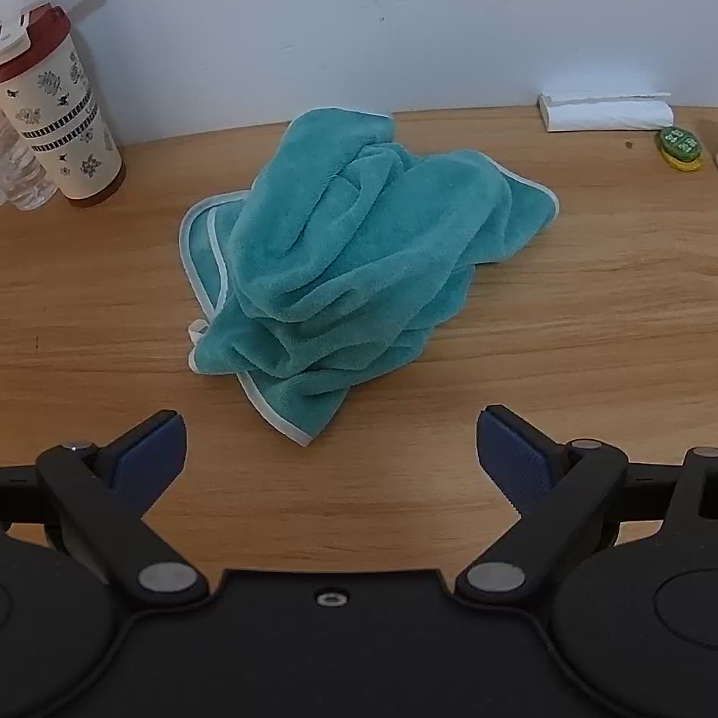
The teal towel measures 197 millimetres across.
